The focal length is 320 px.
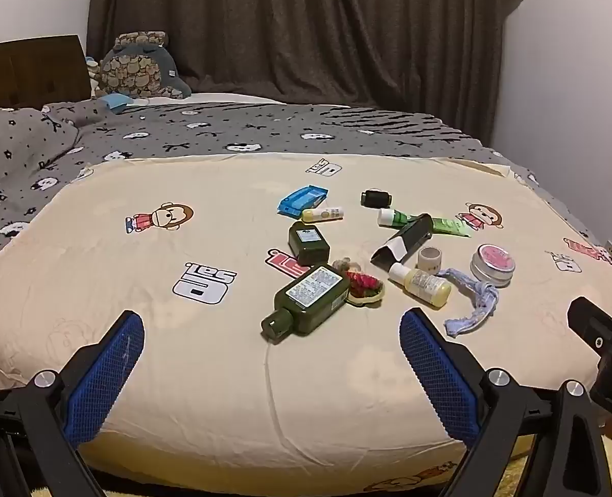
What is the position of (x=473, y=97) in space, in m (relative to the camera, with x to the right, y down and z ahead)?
(1.062, -0.894, 1.586)

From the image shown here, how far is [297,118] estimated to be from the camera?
1030 millimetres

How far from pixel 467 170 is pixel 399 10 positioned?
4.124ft

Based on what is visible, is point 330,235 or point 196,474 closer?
point 196,474

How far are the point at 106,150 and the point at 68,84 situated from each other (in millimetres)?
862

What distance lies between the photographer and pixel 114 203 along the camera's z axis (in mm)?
508

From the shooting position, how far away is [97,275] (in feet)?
1.13

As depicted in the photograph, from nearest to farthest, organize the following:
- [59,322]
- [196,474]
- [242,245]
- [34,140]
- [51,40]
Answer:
[196,474]
[59,322]
[242,245]
[34,140]
[51,40]

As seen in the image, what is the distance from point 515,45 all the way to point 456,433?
86.28 inches

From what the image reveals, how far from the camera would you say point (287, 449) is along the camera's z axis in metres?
0.24

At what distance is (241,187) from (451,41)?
1.68m

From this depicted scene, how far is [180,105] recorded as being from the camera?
1.30m

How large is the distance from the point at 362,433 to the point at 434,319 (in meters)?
0.15

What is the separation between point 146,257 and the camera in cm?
38.8

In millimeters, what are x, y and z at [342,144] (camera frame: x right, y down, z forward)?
(103, -279, 819)

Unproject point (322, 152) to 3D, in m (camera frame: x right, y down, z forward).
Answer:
(0.042, -0.235, 0.754)

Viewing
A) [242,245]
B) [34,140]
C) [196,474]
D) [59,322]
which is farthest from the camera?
[34,140]

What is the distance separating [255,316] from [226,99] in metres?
1.41

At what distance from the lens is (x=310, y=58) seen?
4.717 feet

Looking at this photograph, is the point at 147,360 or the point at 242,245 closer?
the point at 147,360

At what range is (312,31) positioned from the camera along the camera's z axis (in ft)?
4.48

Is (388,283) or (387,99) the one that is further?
(387,99)

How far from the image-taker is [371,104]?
157.9 cm
